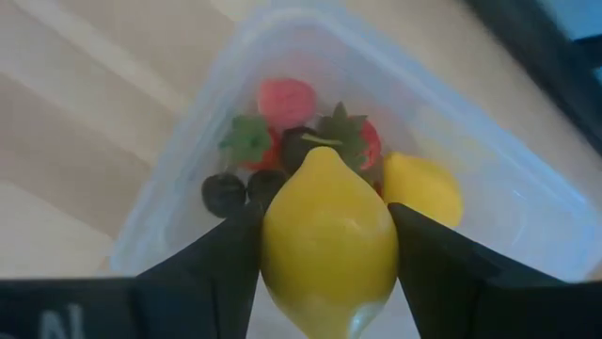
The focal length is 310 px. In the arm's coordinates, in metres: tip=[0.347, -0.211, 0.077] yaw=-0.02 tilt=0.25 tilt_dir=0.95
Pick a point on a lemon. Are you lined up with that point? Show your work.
Lemon: at (328, 238)
Going straight down, the gripper lands at: (329, 220)
Gap right in the picture: about -0.006 m
Gap up in the picture: about 0.004 m
Picture right, in the arm's axes = (cos(yaw), sin(yaw)) = (cos(-0.02), sin(-0.02)) = (1.000, -0.020)
Picture up, in the arm's axes = (-sin(yaw), cos(yaw)) = (0.020, 1.000)
Move = gap right * picture right + gap up * picture up = -0.006 * (1.000, -0.020) + 0.004 * (0.020, 1.000) = (-0.006, 0.004) m
Target = tip + move = (0.347, -0.211) + (-0.006, 0.004) = (0.341, -0.207) m
Length of the move = sqrt((-0.006)^2 + 0.004^2) = 0.007 m
Lined up (within 0.02 m)? 0.007 < 0.02, so yes
